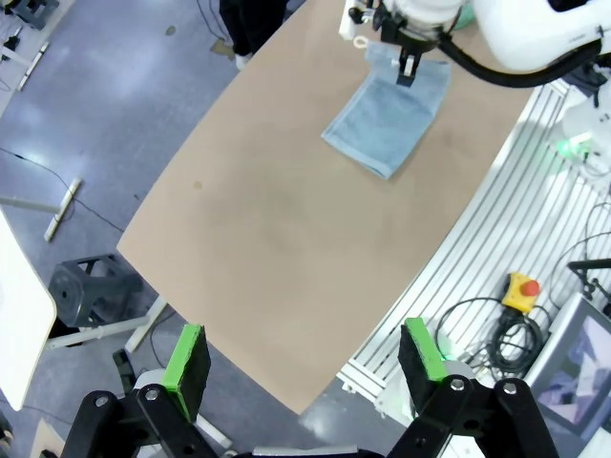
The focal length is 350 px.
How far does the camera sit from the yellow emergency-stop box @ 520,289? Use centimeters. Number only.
68.5
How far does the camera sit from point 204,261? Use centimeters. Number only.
74.5
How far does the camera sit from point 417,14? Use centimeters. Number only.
34.8
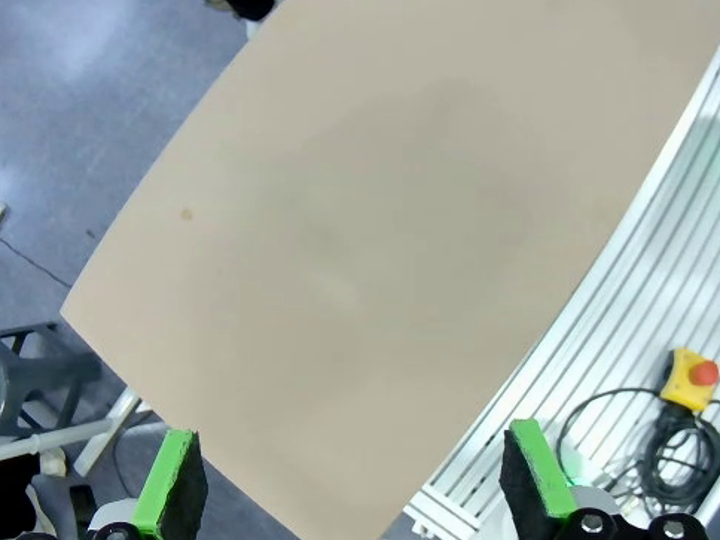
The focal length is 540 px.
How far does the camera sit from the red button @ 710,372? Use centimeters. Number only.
65.2
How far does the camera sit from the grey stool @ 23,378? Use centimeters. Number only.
139.9
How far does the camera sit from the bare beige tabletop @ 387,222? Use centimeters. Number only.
71.4
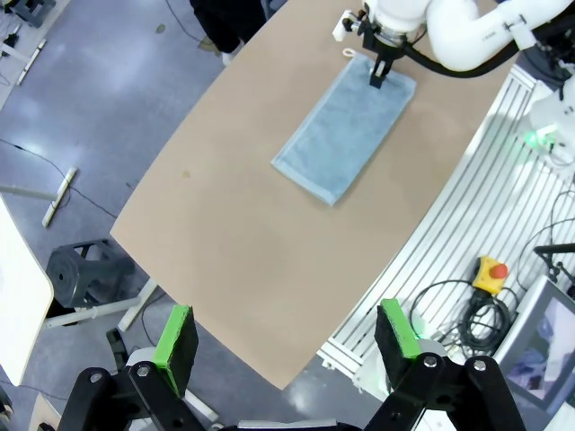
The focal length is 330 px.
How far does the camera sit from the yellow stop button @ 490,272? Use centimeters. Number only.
68.2
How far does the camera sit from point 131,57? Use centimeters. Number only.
188.9
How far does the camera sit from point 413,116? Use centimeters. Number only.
67.9
